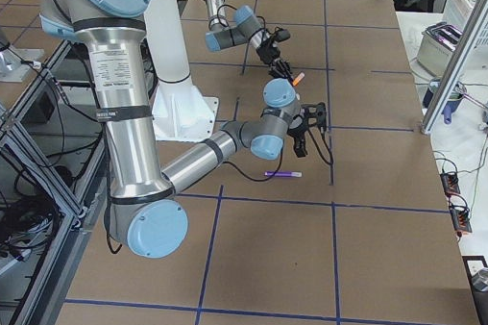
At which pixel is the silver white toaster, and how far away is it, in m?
(439, 41), 1.757 m
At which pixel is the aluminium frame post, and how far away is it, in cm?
(457, 74), 120.5 cm
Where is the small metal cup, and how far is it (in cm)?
(484, 280), 108.5 cm
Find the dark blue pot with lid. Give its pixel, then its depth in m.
(453, 105), 1.640 m
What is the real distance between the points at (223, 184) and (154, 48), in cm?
50.6
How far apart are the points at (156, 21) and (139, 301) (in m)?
0.852
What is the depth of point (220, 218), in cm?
120.4
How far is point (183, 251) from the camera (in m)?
1.133
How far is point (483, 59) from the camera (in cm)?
193.8
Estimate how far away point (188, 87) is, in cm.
132.7
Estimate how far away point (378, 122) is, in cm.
148.4
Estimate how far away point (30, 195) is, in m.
2.131
